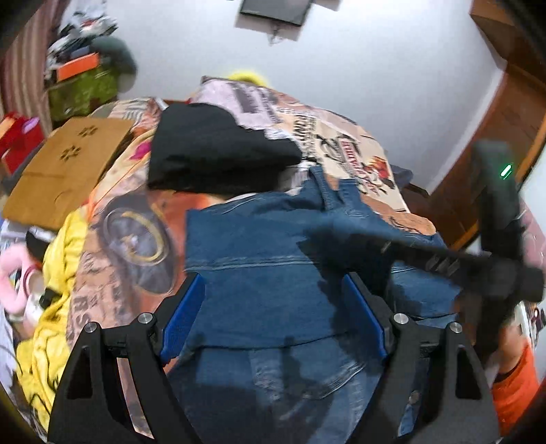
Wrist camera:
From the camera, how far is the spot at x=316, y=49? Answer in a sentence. The distance between the lens and the spot at x=316, y=49 is 1.034 metres.
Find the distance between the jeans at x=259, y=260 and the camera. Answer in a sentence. Measured from the camera, the jeans at x=259, y=260 is 0.266 metres away.
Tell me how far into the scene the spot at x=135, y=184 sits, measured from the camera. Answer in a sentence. From where the picture was taken, the spot at x=135, y=184 is about 0.309 metres away.
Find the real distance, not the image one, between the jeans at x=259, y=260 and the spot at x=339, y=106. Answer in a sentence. The distance separating the jeans at x=259, y=260 and the spot at x=339, y=106 is roughly 1.521 metres.
